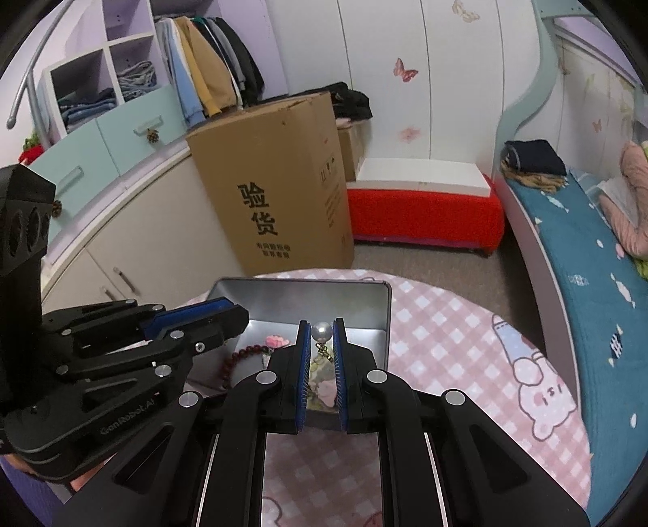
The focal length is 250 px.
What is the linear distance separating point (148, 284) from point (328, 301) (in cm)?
74.5

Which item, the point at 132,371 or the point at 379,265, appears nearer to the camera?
the point at 132,371

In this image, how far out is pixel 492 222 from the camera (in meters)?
0.96

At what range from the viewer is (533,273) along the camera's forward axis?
663 mm

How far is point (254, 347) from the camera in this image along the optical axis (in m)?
0.22

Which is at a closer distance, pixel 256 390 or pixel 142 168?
pixel 256 390

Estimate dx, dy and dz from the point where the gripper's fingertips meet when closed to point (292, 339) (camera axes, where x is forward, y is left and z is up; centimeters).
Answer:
(9.7, 2.6, -2.8)

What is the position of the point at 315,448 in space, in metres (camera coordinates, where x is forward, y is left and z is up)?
(0.154, 0.003, -0.134)

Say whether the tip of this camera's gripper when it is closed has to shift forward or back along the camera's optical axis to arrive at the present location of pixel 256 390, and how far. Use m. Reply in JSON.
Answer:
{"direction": "back", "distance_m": 0.058}

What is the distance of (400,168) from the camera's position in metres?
1.14

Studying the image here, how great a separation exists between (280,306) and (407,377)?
124 mm

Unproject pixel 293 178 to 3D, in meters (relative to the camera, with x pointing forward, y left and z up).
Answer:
(0.720, 0.078, 0.274)

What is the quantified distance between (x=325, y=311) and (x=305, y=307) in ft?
0.06

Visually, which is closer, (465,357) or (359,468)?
(359,468)

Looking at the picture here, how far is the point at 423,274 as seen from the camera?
114.4 centimetres

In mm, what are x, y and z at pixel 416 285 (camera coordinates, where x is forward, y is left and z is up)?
(242, -99, -16)

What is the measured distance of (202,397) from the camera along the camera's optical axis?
2.60 inches

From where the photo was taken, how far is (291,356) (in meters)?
0.10

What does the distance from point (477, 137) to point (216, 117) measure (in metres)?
1.27

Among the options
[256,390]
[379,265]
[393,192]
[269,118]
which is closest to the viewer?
[256,390]

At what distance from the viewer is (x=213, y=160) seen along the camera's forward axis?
2.430 ft

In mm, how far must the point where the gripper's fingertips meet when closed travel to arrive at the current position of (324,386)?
74

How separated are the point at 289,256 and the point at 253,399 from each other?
92.5cm

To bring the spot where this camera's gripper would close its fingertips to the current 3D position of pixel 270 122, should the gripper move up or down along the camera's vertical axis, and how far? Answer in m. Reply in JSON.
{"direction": "up", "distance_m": 0.437}

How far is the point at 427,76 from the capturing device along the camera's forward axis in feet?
2.83

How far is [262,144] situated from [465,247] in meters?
1.05

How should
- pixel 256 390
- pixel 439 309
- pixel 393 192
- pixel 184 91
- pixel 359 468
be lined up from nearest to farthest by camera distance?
1. pixel 256 390
2. pixel 359 468
3. pixel 439 309
4. pixel 184 91
5. pixel 393 192
